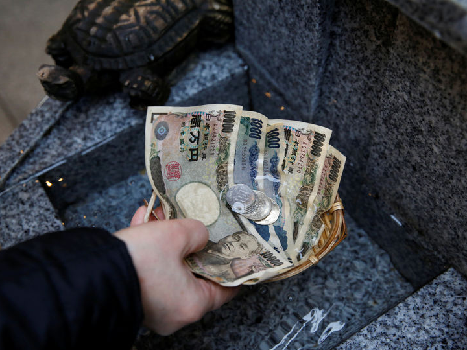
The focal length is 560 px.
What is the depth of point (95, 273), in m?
0.324
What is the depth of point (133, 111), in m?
0.547
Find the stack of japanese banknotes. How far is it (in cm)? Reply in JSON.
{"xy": [252, 163], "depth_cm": 47.1}
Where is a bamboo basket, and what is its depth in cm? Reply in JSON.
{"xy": [324, 240], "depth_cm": 42.8}
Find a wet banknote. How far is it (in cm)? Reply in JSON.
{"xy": [205, 187], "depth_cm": 46.3}
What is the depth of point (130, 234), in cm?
35.0
